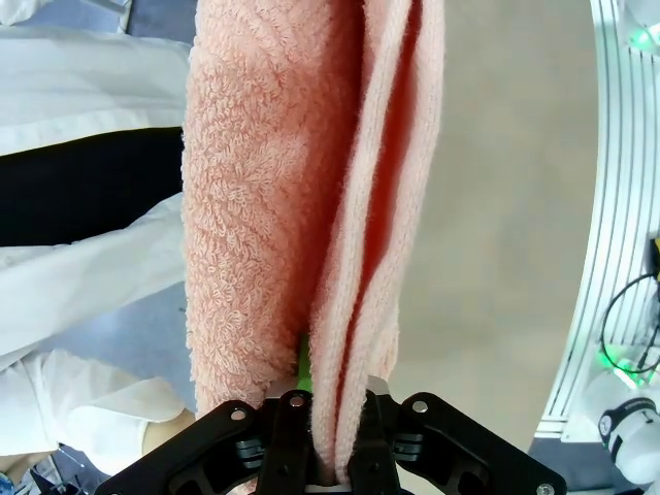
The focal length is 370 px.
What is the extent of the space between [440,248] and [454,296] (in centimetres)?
7.3

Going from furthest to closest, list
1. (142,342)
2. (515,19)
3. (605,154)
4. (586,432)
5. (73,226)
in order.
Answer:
1. (142,342)
2. (586,432)
3. (605,154)
4. (515,19)
5. (73,226)

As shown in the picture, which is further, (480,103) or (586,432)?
(586,432)

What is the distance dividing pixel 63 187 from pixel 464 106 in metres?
0.509

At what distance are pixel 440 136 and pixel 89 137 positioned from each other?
1.462 ft

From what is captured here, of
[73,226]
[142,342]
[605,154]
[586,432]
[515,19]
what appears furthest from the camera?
[142,342]

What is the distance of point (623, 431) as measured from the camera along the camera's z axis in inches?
17.30

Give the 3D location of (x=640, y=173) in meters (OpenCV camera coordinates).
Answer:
(0.587, -0.150, 0.516)

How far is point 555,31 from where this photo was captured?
0.402 meters

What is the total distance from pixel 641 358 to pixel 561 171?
0.447m

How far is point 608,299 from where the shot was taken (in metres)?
0.576

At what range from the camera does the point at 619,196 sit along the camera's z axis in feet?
1.763

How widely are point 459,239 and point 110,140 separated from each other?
1.552 feet

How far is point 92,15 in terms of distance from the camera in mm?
1517

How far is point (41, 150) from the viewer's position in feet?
0.975

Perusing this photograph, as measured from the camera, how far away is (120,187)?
414mm

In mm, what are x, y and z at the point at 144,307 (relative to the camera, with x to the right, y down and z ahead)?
(-956, 283, 1773)

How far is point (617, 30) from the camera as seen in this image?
0.466 metres

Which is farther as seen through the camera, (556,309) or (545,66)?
(556,309)

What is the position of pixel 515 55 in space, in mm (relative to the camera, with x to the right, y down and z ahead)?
(261, -278, 427)

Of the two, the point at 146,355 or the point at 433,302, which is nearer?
the point at 433,302

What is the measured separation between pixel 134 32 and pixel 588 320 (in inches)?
86.96

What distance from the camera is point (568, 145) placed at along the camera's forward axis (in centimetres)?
43.4
